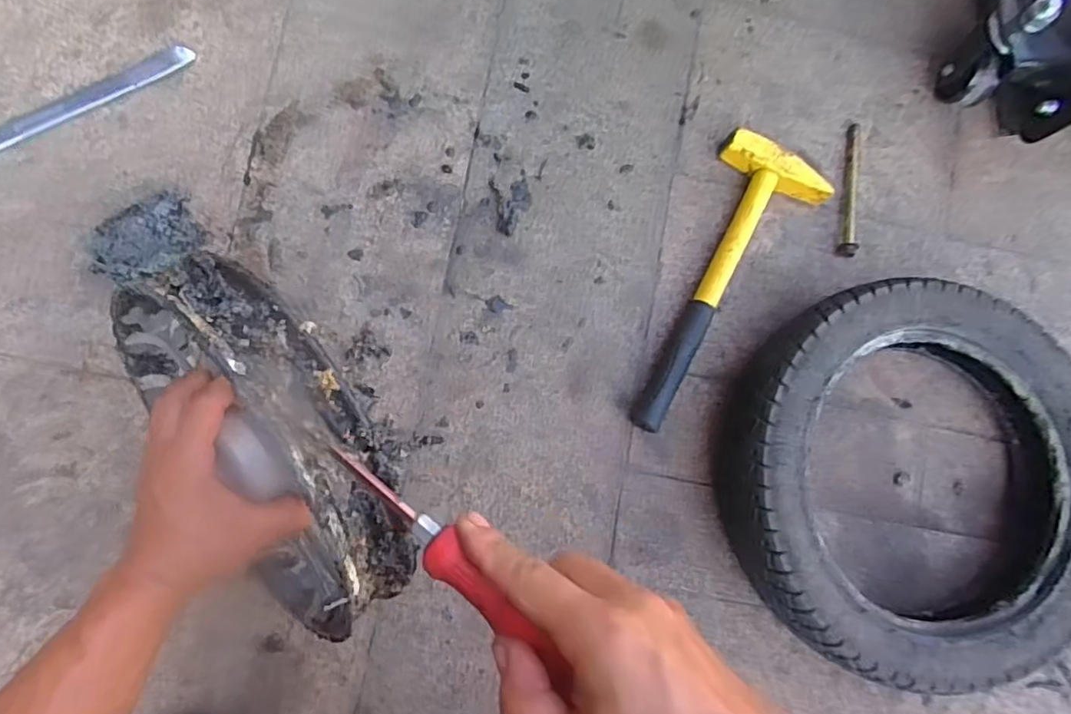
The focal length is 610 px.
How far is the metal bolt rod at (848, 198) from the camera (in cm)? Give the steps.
Endpoints: (851, 123), (847, 257)
Physical size ≈ 13.8 cm
Size in pixels = √((851 − 847)² + (257 − 123)²) = 134 px
Depth = focal length × physical size ÷ size in pixels = 610 × 13.8 ÷ 134 = 62.8 cm
